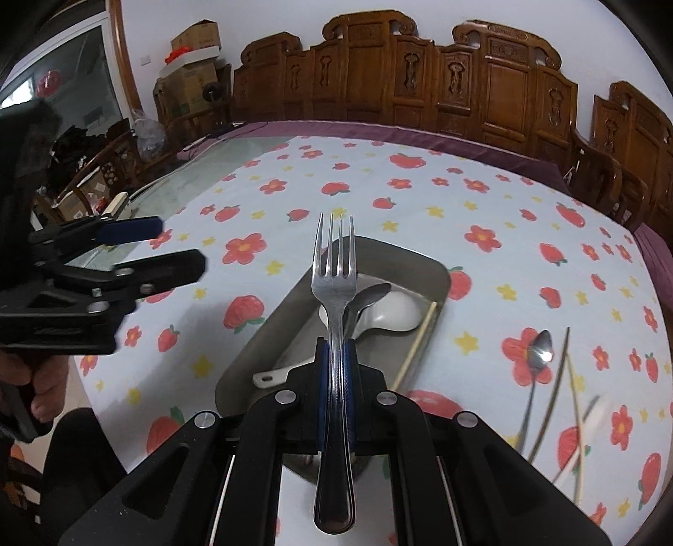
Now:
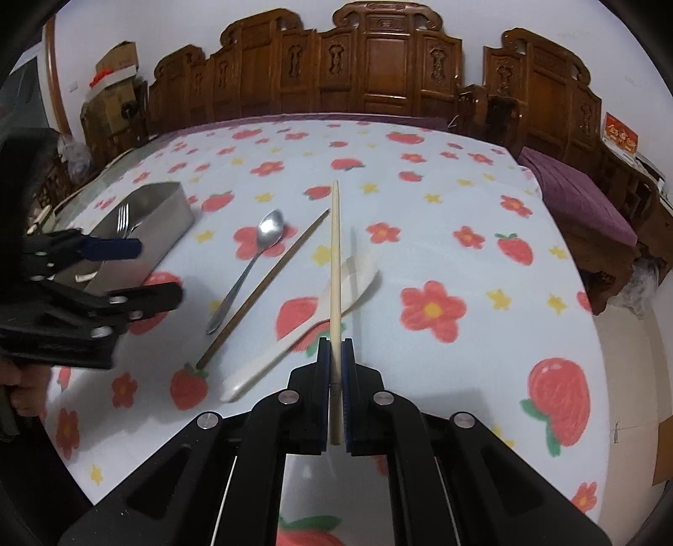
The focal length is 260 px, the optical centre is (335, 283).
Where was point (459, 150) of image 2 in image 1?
[610, 239]
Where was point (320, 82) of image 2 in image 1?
[438, 100]
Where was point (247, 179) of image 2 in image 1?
[470, 251]
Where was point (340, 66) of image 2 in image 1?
[460, 87]
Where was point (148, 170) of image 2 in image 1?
[279, 178]
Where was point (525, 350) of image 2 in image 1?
out of view
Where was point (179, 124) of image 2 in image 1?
[270, 116]
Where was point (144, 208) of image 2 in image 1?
hidden
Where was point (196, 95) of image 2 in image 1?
[292, 88]
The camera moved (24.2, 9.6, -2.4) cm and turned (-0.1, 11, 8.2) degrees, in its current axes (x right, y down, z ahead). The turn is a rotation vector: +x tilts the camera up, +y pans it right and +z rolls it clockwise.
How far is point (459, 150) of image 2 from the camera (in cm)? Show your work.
Same point in image 1: (610, 239)
Lens distortion: too large to triangulate
Depth by eye ≈ 42.4 cm
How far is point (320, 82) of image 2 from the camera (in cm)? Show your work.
Same point in image 1: (438, 100)
Lens distortion: too large to triangulate
Depth by eye ≈ 99.2 cm
